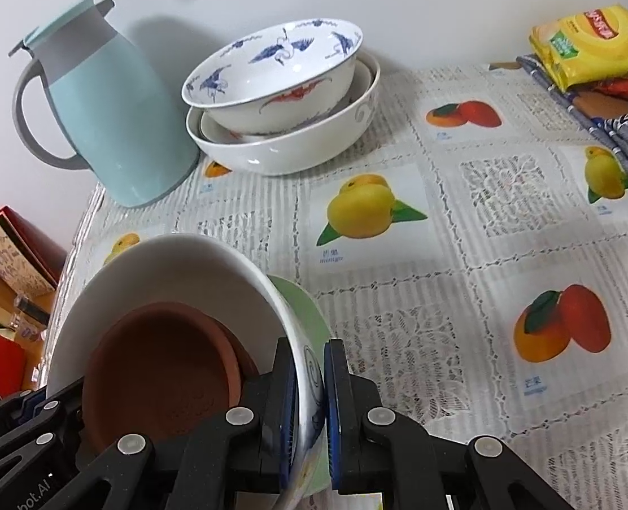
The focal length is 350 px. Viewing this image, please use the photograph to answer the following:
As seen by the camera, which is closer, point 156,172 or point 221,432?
point 221,432

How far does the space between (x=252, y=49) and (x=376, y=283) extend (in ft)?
0.980

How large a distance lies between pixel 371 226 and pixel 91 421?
0.744 feet

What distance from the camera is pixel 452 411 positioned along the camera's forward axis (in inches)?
7.23

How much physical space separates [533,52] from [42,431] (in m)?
0.621

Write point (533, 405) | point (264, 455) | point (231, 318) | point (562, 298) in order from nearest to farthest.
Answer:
point (264, 455) < point (231, 318) < point (533, 405) < point (562, 298)

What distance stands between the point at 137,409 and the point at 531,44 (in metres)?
0.536

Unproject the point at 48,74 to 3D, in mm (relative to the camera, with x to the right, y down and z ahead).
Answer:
(-253, -175, 227)

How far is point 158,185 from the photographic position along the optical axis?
357 mm

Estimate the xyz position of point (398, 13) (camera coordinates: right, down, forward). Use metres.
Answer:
(0.106, -0.298, 0.346)

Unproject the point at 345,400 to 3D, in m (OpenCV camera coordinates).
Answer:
(0.008, 0.038, 0.085)

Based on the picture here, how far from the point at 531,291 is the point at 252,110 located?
249 mm

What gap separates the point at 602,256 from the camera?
0.674ft

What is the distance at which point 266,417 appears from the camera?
0.253 feet

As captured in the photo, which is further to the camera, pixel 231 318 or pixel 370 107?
pixel 370 107

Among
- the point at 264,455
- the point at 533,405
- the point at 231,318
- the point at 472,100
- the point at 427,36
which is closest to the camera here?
the point at 264,455

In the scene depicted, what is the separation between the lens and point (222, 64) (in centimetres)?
33.8

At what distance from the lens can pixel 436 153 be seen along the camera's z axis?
0.297 meters

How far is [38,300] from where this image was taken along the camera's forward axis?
59.0cm

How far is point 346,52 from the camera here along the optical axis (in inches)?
12.12

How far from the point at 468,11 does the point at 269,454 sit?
1.631ft

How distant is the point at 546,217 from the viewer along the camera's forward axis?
23.7 cm

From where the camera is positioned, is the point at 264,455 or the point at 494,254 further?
the point at 494,254
